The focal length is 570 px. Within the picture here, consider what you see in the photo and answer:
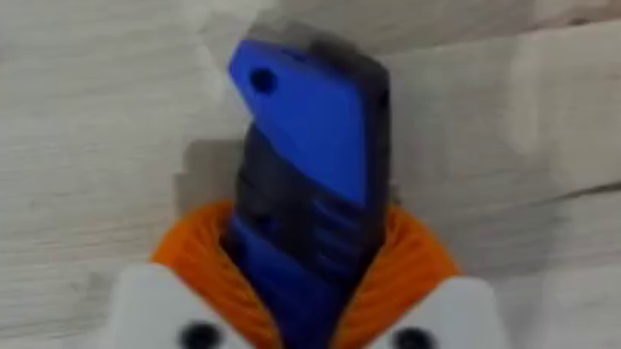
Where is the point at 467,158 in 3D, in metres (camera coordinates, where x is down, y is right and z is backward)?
(-0.006, 0.056, -0.204)

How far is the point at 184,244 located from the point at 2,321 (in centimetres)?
11.0

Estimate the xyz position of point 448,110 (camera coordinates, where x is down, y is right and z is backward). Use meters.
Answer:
(-0.022, 0.047, -0.196)

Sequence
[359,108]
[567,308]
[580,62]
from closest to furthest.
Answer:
1. [359,108]
2. [580,62]
3. [567,308]

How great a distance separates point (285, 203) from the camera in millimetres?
175

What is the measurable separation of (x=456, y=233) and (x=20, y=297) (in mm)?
172

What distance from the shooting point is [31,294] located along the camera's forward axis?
21.7 centimetres

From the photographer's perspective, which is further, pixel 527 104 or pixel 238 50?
pixel 527 104

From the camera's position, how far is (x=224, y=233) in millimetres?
180

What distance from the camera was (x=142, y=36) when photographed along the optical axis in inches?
7.03

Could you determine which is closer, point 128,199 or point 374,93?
point 374,93

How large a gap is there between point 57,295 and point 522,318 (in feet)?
0.62

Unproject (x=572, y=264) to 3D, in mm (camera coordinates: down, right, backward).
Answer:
(36, 103, -227)

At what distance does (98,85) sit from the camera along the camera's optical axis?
0.18 m

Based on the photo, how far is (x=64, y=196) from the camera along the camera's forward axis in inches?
7.88

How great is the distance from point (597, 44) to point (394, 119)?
0.227 feet

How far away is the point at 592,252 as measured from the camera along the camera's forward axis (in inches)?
8.88

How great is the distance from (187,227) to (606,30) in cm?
14.9

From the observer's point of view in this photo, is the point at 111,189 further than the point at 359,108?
Yes

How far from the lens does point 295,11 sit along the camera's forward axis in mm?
178

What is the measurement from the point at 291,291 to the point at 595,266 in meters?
0.13

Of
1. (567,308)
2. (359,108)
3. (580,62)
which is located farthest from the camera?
(567,308)

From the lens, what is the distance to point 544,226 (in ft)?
0.72
